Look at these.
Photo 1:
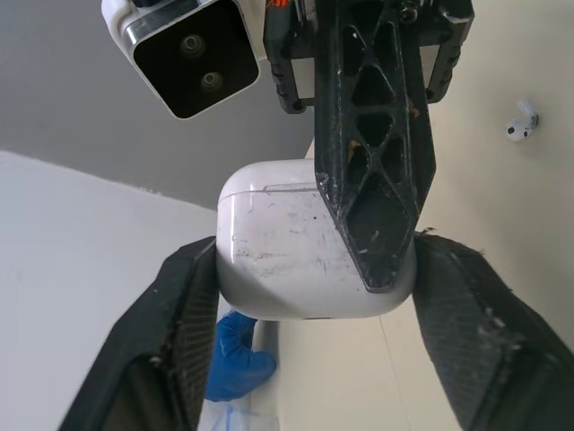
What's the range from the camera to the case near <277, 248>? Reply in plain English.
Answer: 3.5 inches or so.
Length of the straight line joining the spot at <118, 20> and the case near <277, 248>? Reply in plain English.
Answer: About 3.7 inches, straight-line.
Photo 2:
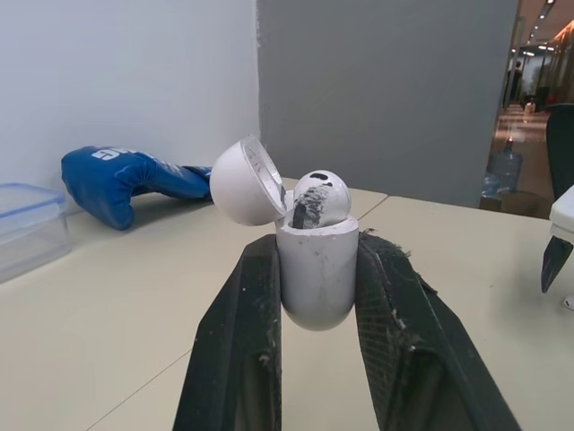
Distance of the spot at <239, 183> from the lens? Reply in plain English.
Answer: Roughly 3.1 inches.
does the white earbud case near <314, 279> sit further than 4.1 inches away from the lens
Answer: no
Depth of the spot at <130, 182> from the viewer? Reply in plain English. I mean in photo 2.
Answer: About 18.2 inches.
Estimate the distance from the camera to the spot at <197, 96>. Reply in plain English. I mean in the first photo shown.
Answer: It's about 5.6 inches away.
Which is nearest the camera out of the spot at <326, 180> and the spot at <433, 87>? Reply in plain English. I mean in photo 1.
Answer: The spot at <326, 180> is closest.
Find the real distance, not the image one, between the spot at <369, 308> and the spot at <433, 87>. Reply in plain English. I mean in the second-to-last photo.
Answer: Somewhere around 3.2 inches.
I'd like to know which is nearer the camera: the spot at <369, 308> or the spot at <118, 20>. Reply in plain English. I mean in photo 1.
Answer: It looks like the spot at <369, 308> is nearer.
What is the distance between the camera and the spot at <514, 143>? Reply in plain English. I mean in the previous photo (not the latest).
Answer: 9.2 inches, roughly.
